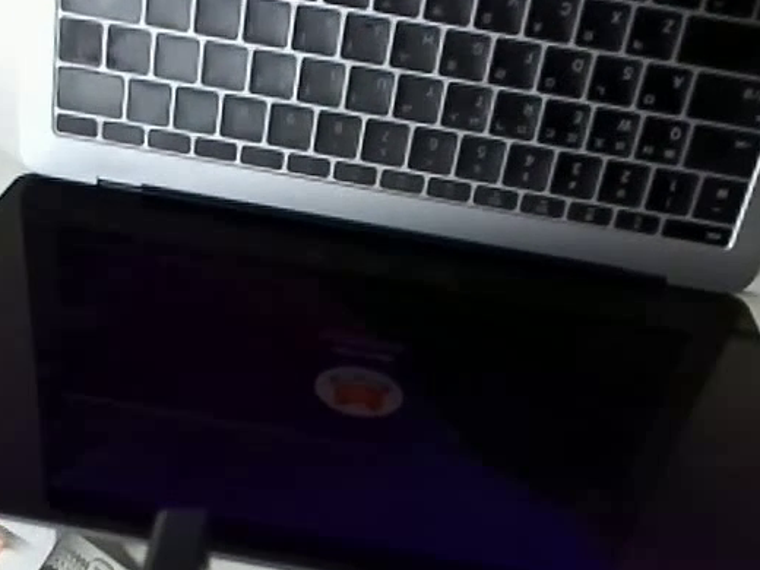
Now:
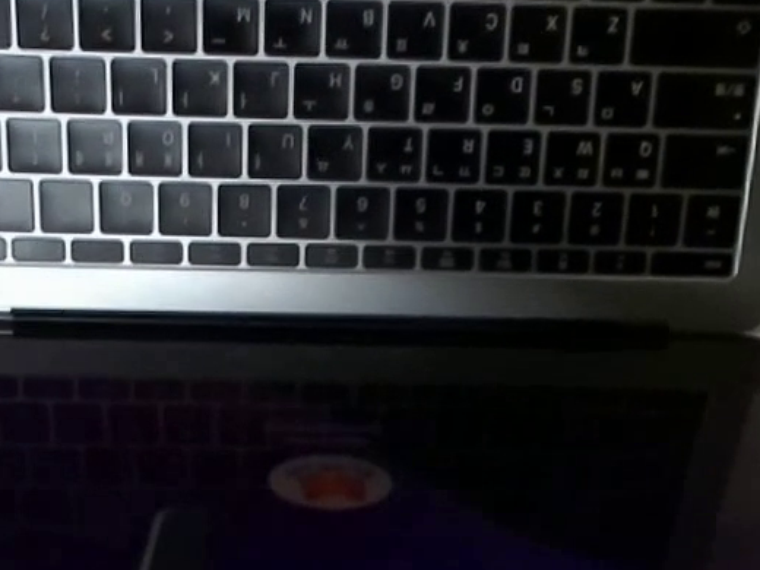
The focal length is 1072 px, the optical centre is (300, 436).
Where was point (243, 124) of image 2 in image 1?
[346, 65]
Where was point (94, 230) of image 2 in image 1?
[215, 133]
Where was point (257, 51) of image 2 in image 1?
[367, 7]
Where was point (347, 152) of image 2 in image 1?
[427, 100]
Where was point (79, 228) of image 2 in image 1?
[203, 130]
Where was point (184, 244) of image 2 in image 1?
[285, 155]
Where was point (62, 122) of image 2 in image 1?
[201, 42]
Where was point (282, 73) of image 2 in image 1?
[385, 28]
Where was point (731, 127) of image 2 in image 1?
[751, 126]
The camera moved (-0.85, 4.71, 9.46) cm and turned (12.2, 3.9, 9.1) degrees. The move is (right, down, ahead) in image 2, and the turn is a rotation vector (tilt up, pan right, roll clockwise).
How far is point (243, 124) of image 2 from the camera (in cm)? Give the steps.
Same point in image 1: (346, 65)
Lens distortion: small
With the camera's turn undone = (346, 65) rotated by (-12.2, -3.9, -9.1) degrees = (234, 309)
Shift in y = 309 - 124 = 185 px
Pixels from centre = 309 - 436 = -127 px
Depth = (focal length · move down - pixels from centre · move ahead) / shift = (1072 · 4.71 - (-127) · 9.46) / 185 = (5049.12 - (-1201.42)) / 185 = 6250.54 / 185 = 33.8 cm
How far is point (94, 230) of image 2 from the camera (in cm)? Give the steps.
Same point in image 1: (215, 133)
Lens distortion: small
With the camera's turn undone = (215, 133) rotated by (-12.2, -3.9, -9.1) degrees = (117, 389)
Shift in y = 389 - 230 = 159 px
Pixels from centre = 389 - 436 = -47 px
Depth = (focal length · move down - pixels from centre · move ahead) / shift = (1072 · 4.71 - (-47) · 9.46) / 159 = (5049.12 - (-444.62)) / 159 = 5493.74 / 159 = 34.6 cm
